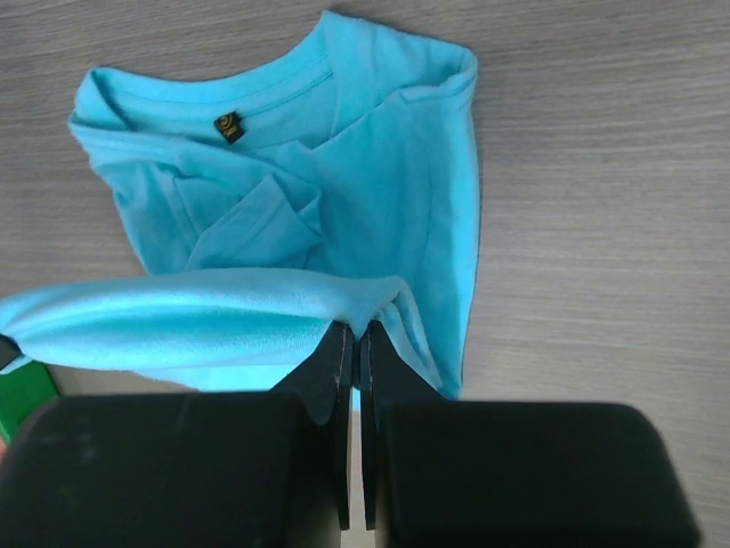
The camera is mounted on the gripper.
* **depth order pixel (146, 138) vs pixel (707, 144) - farther:** Pixel (146, 138).
* **3D dist pixel (15, 401) to pixel (514, 186):** 46.5cm.
* **pixel (332, 19) z-depth:** 21.6cm.
* **more distant of pixel (514, 186) / pixel (31, 113):** Pixel (31, 113).
* **pixel (15, 401) depth value:** 40.6cm.
* **pixel (380, 218) distance from lens:** 25.1cm.
